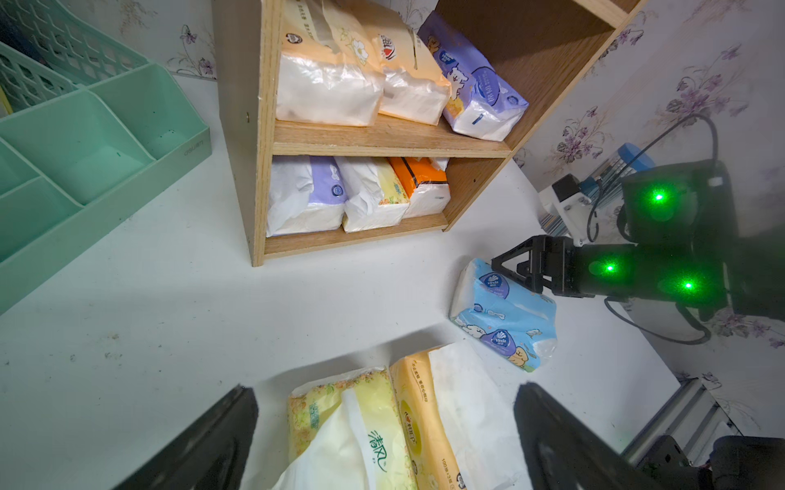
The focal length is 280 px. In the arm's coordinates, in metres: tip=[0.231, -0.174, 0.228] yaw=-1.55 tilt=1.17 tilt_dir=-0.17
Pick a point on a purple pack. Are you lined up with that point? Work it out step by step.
Purple pack: pixel (486, 106)
Going straight down, the gripper lands at: (303, 439)
Gap right in the picture: about 0.120 m
Gap up in the picture: about 0.277 m
Picture right, in the arm's axes = (cos(yaw), sin(yaw)) = (cos(-1.55), sin(-1.55)) = (0.021, -1.000)
Picture up, in the arm's axes = (-sin(yaw), cos(yaw)) = (1.000, 0.021)
Move = gap right * picture right + gap up * picture up = 0.120 * (0.021, -1.000) + 0.277 * (1.000, 0.021) = (0.280, -0.114) m
Target = tip + move = (0.231, -0.174) + (0.280, -0.114) = (0.511, -0.288) m
Length of the move = sqrt(0.280^2 + (-0.114)^2) = 0.302 m
Lined up (within 0.02 m)? 0.302 >= 0.02, so no
